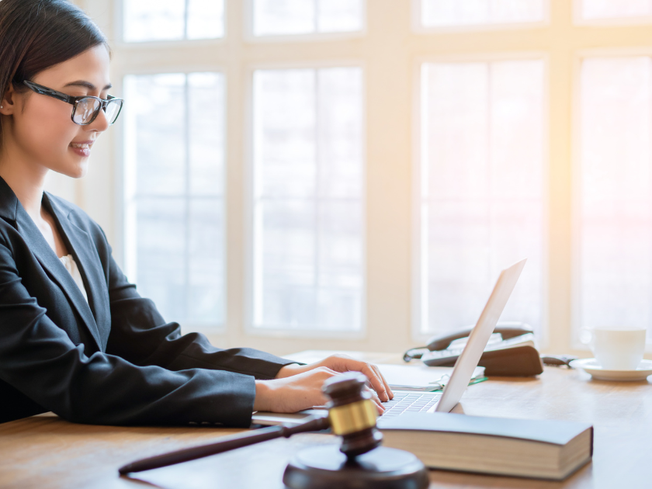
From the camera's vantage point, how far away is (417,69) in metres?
3.82

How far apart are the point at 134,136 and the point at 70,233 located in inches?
109

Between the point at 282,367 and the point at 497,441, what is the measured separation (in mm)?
691

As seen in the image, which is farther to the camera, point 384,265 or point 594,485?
point 384,265

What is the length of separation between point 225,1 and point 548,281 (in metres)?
2.22

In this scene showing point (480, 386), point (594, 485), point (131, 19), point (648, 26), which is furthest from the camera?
point (131, 19)

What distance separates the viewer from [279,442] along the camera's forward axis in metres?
1.08

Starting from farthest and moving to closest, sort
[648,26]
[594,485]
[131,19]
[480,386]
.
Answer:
[131,19] → [648,26] → [480,386] → [594,485]

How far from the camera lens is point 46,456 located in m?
0.98

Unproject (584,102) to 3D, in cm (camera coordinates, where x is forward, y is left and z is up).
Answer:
(372, -123, 68)

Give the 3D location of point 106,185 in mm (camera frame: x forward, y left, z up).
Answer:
(4228, 1246, 333)

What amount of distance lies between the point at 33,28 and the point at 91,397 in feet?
2.35

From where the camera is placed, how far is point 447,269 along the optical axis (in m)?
3.89

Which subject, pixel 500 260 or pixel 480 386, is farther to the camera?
pixel 500 260

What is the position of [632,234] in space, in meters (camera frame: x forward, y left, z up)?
(3.70, -1.45, 0.05)

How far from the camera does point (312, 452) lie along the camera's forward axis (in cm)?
78

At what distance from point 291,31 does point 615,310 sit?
2162mm

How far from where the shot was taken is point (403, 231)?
3.83 m

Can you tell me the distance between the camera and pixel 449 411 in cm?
129

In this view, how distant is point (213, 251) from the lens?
13.7 feet

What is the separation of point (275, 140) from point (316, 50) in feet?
1.69

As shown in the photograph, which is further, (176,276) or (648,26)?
(176,276)

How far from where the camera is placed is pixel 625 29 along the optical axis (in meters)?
3.60
